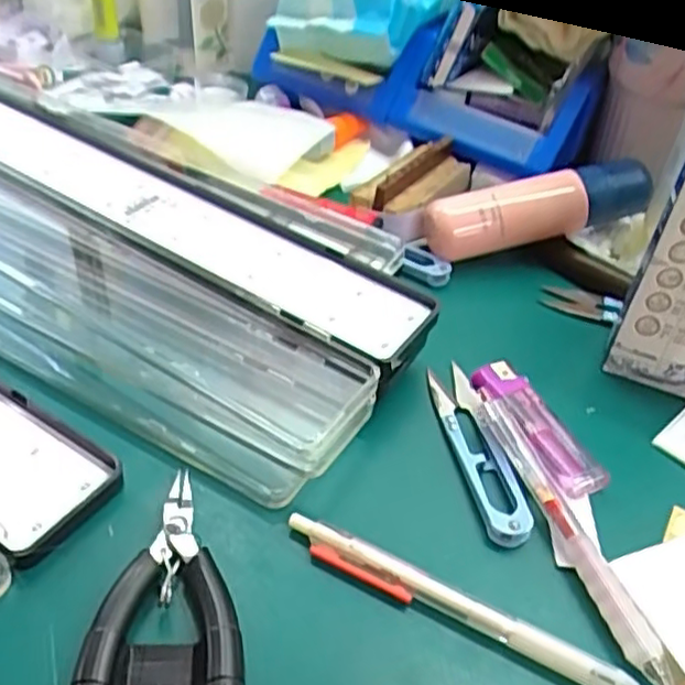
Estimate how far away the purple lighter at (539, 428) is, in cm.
34.4
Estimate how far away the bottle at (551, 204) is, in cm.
44.3
